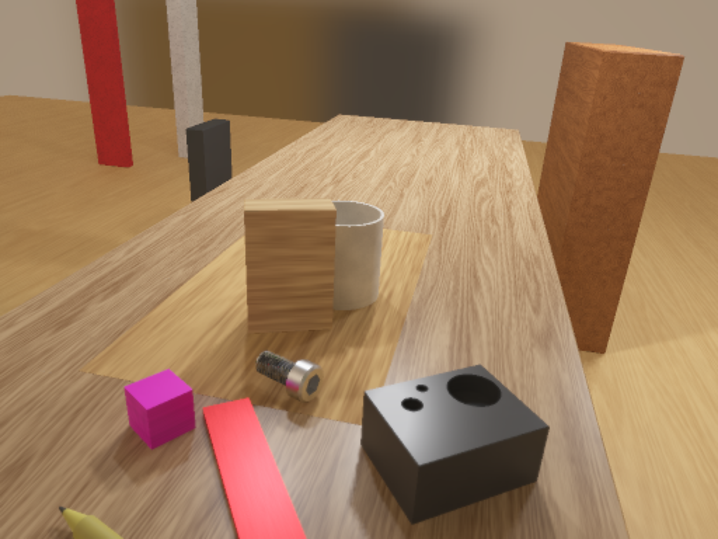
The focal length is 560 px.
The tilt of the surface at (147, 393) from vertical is 90 deg.
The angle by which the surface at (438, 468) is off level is 89 deg.
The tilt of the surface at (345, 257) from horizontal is 90 deg.
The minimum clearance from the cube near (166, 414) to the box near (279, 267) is 11.6 centimeters.
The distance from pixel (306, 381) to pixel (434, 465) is 13.4 centimeters.
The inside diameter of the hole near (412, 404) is 1.5 centimeters.
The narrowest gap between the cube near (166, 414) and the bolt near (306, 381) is 6.4 centimeters.
